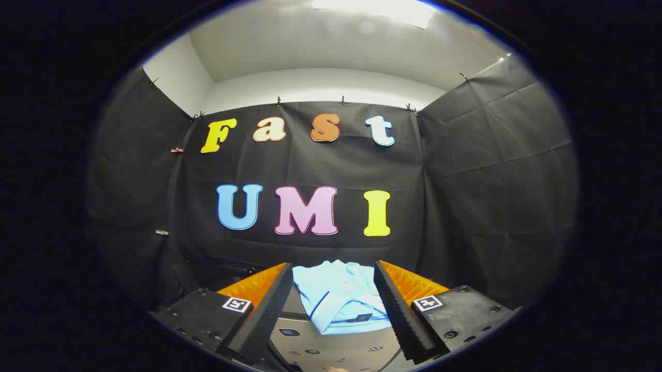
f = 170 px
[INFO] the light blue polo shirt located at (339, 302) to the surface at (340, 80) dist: 278 cm
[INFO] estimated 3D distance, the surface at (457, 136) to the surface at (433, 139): 22 cm
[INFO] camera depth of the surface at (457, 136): 78 cm
